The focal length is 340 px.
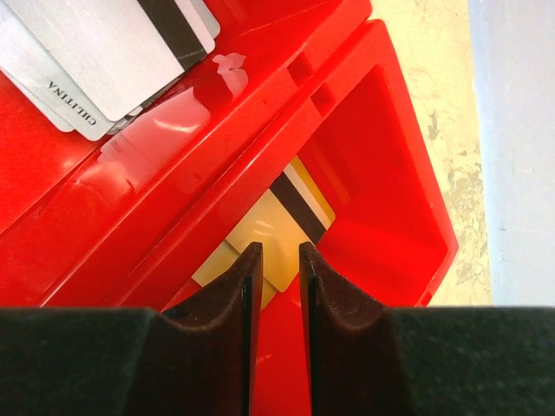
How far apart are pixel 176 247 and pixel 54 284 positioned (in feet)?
0.08

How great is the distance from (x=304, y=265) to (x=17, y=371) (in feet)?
0.33

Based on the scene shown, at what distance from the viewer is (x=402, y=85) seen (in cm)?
11.2

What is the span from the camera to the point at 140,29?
0.12 meters

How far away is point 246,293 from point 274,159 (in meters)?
0.04

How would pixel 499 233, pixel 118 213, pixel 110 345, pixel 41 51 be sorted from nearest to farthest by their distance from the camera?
pixel 110 345
pixel 118 213
pixel 41 51
pixel 499 233

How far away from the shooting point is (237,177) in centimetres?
8.1

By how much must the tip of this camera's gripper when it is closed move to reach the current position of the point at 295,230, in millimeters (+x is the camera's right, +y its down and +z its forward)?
(8, -6, 46)

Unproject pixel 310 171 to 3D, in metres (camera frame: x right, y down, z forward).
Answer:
(0.015, -0.023, 0.189)

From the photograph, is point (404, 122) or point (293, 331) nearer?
point (404, 122)

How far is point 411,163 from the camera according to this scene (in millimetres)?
130

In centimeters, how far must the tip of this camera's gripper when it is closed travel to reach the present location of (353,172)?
5.0

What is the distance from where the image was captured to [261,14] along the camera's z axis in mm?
120

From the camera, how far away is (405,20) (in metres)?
0.22

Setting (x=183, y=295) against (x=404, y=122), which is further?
(x=183, y=295)

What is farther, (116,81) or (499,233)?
(499,233)

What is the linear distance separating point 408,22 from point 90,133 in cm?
21.1

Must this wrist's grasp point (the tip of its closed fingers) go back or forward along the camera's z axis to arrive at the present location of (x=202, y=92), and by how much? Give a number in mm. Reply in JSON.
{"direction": "back", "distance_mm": 47}

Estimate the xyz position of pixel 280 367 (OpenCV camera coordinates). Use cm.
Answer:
(-0.1, 7.4, 16.2)

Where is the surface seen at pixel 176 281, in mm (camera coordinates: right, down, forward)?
(-25, 16, 78)

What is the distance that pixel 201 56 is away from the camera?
0.445 feet

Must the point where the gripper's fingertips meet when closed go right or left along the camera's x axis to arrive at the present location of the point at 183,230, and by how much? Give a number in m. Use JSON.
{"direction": "left", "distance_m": 0.021}

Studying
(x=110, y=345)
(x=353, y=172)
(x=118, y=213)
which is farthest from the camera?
(x=353, y=172)

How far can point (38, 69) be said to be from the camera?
0.11 meters

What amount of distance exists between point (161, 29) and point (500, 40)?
274mm

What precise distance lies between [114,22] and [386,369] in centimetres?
13.3

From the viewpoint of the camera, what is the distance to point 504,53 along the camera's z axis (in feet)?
0.90
